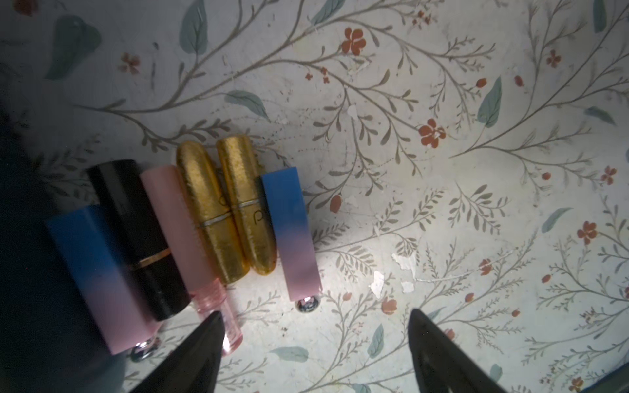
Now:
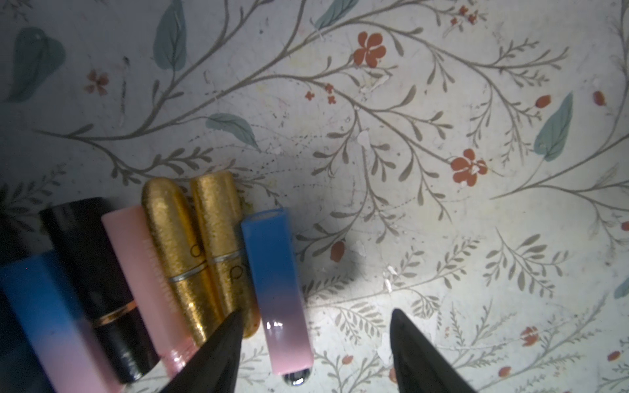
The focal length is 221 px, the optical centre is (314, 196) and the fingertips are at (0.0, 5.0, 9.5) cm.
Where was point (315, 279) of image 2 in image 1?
[318, 228]
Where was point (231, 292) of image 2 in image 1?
[254, 232]
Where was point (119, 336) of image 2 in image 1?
[155, 278]
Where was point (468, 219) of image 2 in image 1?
[434, 174]
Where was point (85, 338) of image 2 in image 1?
[126, 281]
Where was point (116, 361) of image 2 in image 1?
[153, 300]
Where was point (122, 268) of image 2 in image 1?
[158, 219]
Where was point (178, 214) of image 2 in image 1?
[207, 170]
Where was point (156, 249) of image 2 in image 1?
[187, 201]
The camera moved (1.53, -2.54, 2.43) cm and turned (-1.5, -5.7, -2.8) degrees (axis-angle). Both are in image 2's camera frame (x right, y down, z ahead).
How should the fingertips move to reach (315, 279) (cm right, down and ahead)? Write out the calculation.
Match in image 1: (318, 228)
Lens distortion: small
Corrected for the turn = (318, 228) rotated by (1.5, 5.7, 2.8) degrees = (339, 223)
Disparity in y = 223 - 279 = -56 px
Pixels from centre = 223 - 196 = 27 px
Depth = (focal length * move down - pixels from centre * move ahead) / disparity = (221 * (-2.54) - 27 * 2.43) / (-56) = (-561.34 - 65.61) / (-56) = -626.95 / (-56) = 11.2 cm
Right of the camera: about 0.1 cm
Down from the camera: about 3.9 cm
Offset = (right, down, depth) - fingertips = (0.1, 3.9, 11.2) - (0.0, 5.0, 9.5) = (0.1, -1.1, 1.7) cm
Would closing now pinch that exact spot? no
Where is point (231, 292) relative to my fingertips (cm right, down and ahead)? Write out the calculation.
Match in image 1: (254, 232)
Lens distortion: small
Corrected for the turn = (254, 232) rotated by (1.5, 5.7, 2.8) degrees = (276, 223)
Disparity in y = 223 - 292 = -69 px
Pixels from centre = 223 - 196 = 27 px
Depth = (focal length * move down - pixels from centre * move ahead) / disparity = (221 * (-2.54) - 27 * 2.43) / (-69) = (-561.34 - 65.61) / (-69) = -626.95 / (-69) = 9.1 cm
Right of the camera: about -3.4 cm
Down from the camera: about 3.7 cm
Offset = (right, down, depth) - fingertips = (-3.4, 3.7, 9.1) - (0.0, 5.0, 9.5) = (-3.4, -1.3, -0.4) cm
Would closing now pinch that exact spot? maybe
